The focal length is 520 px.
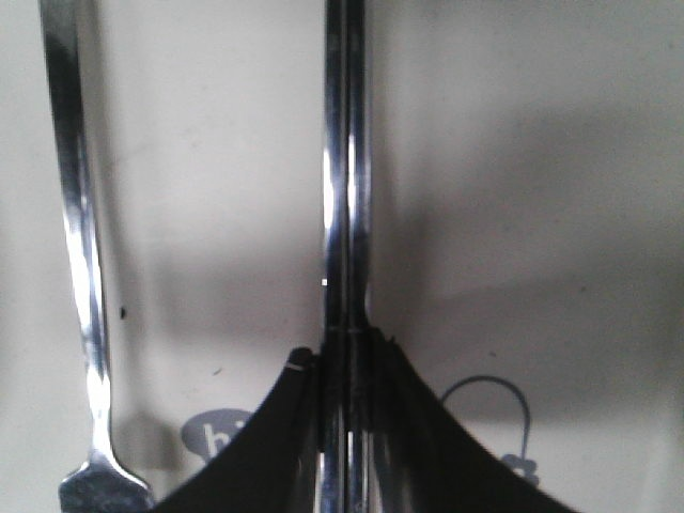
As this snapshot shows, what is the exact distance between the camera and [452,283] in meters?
0.12

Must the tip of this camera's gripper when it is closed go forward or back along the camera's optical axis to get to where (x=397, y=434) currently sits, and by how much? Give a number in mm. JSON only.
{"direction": "back", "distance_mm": 31}

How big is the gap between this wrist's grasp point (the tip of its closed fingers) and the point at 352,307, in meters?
0.02

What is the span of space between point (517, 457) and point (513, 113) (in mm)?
86

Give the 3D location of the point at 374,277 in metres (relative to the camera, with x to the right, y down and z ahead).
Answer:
(0.009, 0.008, 0.126)

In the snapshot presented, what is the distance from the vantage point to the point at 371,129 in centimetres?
11.6

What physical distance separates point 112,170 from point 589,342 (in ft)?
0.39

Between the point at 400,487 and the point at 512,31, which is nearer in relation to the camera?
the point at 400,487

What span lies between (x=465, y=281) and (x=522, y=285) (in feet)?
0.04

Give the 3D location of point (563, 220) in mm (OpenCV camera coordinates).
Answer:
(51, -5, 120)

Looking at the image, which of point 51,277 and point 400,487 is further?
point 51,277

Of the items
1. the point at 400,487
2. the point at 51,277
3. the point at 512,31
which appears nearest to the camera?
the point at 400,487

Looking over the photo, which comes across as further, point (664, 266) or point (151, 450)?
point (151, 450)

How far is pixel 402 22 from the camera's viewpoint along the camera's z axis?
0.363 feet

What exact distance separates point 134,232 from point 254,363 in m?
0.04

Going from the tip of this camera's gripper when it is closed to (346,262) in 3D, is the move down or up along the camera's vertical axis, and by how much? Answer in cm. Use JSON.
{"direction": "up", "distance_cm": 2.8}

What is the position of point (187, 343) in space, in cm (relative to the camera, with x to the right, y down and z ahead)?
(-3.8, 2.5, 13.3)

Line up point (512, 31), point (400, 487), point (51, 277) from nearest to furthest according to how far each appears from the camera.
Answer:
point (400, 487)
point (512, 31)
point (51, 277)

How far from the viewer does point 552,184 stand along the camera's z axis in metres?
0.12

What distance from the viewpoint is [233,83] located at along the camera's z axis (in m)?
0.12

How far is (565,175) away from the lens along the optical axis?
11.7 cm

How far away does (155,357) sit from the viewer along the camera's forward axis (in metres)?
0.14

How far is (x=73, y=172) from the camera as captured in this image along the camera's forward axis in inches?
4.72

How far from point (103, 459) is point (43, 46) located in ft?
0.31

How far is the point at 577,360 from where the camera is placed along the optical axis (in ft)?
0.42

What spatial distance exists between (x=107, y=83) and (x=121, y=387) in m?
0.07

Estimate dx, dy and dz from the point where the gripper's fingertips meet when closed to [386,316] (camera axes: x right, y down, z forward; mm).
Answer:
(9, -14, 12)
